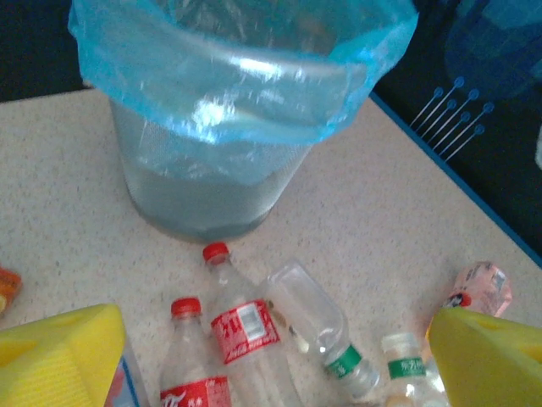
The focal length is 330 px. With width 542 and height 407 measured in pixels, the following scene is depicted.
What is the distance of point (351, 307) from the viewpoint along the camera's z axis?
44.0 centimetres

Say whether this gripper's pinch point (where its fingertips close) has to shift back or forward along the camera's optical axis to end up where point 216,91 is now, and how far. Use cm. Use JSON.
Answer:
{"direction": "forward", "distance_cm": 11.2}

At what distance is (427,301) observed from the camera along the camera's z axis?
1.575 ft

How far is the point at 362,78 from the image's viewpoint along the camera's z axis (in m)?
0.235

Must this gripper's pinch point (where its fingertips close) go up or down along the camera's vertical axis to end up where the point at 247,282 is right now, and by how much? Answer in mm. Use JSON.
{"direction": "down", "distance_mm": 54}

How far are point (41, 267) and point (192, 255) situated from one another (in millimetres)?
163

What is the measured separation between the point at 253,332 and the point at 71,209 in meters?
0.270

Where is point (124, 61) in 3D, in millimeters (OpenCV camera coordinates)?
(-88, -85, 196)

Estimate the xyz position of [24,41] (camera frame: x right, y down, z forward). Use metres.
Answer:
(-0.316, -0.206, 0.417)

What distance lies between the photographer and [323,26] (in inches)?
12.42

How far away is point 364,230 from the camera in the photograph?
52.2cm

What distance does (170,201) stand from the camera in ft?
1.160

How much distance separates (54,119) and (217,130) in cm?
37.2

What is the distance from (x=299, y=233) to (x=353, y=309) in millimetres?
127

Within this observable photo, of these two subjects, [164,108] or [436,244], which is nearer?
[164,108]

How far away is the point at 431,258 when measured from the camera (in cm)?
53.1

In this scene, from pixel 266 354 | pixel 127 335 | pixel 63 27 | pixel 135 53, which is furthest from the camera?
pixel 63 27

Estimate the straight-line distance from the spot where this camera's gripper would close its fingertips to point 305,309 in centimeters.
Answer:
28.2

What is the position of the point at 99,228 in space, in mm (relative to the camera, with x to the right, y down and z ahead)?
(-209, 31, 399)

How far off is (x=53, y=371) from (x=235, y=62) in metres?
0.175

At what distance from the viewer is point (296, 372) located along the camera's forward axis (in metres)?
0.373

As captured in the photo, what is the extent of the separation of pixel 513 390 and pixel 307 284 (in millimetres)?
317

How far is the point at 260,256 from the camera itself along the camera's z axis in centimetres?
44.3

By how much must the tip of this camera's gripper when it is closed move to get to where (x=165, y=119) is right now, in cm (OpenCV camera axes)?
(-7.1, -8.9, 12.3)

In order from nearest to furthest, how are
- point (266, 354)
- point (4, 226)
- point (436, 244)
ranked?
point (266, 354) < point (4, 226) < point (436, 244)

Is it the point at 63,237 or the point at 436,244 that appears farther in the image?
the point at 436,244

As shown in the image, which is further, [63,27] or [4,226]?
[63,27]
